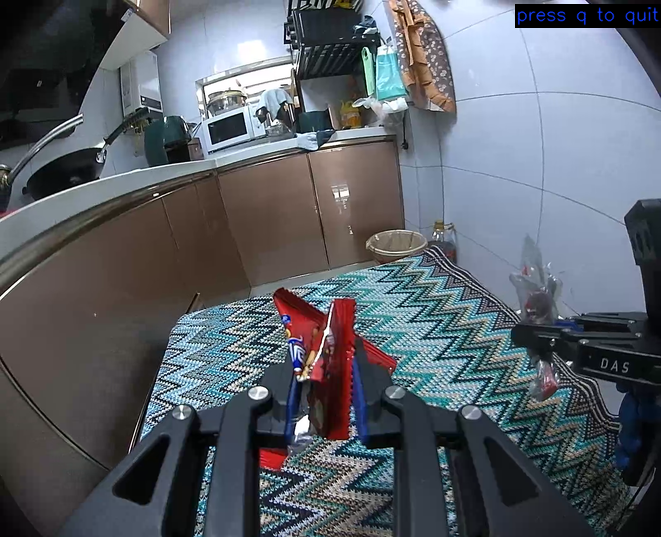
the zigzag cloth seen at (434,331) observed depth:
0.349 meters
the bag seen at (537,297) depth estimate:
0.140 meters
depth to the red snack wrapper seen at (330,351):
0.104 meters
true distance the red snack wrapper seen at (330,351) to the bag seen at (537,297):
0.160 meters
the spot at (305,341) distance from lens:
0.111 meters
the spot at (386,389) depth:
0.082 meters
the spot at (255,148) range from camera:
1.049 meters
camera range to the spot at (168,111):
1.235 meters
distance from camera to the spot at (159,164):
0.955 meters
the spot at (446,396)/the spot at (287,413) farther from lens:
The spot at (446,396)
